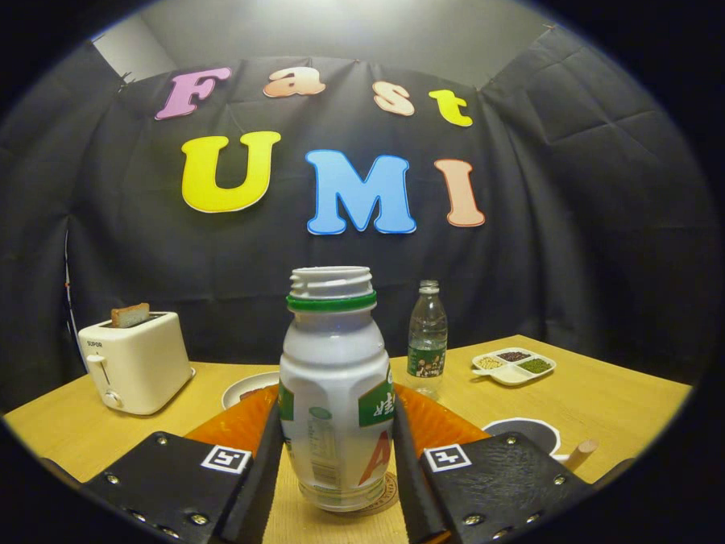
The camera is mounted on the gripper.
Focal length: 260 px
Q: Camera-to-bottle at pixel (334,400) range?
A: about 9.0 centimetres
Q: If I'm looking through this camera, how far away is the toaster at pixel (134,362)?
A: about 23.5 centimetres
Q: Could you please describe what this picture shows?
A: A gripper holds an open white bottle over a wooden table with other kitchen items, in front of a black backdrop decorated with colourful letters.
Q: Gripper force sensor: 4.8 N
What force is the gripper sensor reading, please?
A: 4.8 N
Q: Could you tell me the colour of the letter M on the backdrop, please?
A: The letter M is blue.
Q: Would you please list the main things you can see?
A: Two bottles, toaster with bread, divided tray, plate, dark pan, gripper, colourful letters
